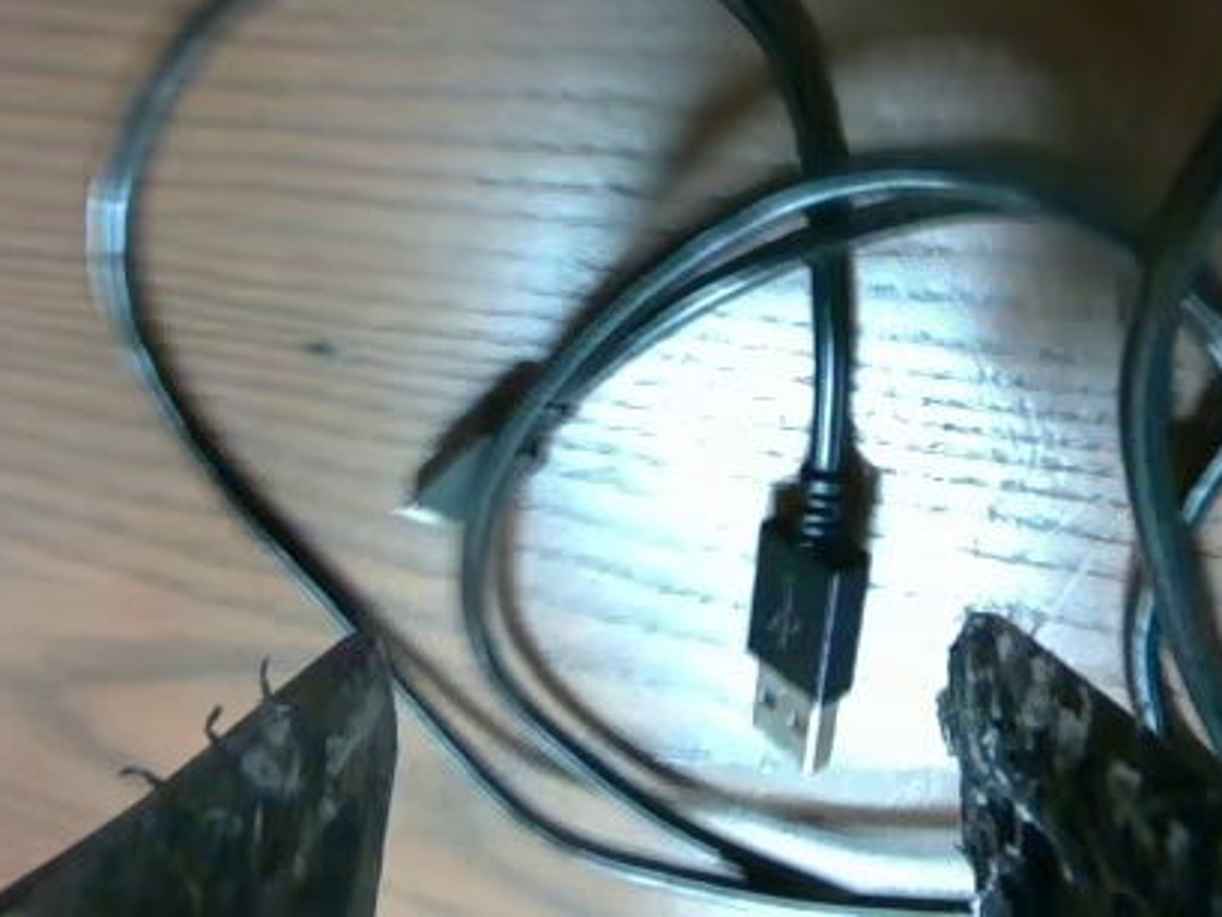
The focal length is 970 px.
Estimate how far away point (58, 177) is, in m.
0.14
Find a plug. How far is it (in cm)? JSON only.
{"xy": [814, 572], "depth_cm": 12.8}
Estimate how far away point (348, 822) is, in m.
0.08
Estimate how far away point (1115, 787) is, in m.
0.06
